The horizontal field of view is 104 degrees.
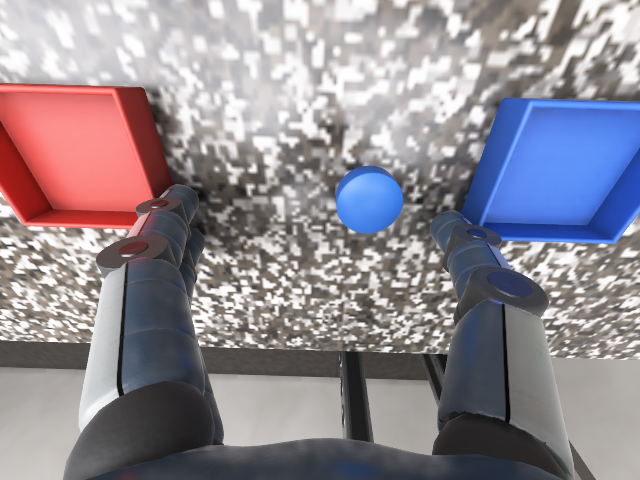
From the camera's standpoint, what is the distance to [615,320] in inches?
6.94

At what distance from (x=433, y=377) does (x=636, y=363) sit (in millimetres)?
850

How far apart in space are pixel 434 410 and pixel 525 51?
212.1 centimetres

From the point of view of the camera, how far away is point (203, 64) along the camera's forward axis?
0.331ft

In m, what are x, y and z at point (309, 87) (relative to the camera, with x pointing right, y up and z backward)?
(-0.004, 0.064, -0.104)

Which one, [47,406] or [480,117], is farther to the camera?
[47,406]

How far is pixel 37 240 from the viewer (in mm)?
148

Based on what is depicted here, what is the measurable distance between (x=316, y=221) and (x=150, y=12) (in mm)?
106

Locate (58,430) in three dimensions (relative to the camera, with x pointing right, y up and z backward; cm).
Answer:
(-161.0, -117.3, -153.9)

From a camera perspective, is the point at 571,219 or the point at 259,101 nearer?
the point at 259,101

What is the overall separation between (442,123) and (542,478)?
0.382ft

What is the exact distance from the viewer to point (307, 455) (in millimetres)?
32

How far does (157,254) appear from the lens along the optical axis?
0.069 m

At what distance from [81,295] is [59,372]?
8.501ft

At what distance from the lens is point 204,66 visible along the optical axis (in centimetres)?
10.1

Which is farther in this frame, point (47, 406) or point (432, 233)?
point (47, 406)

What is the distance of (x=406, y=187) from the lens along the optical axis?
12.7 cm

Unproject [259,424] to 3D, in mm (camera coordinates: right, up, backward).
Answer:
(-385, -1175, -1592)

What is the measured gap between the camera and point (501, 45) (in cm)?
9.6

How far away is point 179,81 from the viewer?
0.342 ft

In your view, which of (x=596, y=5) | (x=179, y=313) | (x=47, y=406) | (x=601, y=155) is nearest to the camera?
(x=179, y=313)

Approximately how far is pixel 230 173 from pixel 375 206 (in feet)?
0.240

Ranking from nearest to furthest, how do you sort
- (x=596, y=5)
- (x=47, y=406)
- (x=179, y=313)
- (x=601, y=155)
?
(x=179, y=313), (x=596, y=5), (x=601, y=155), (x=47, y=406)
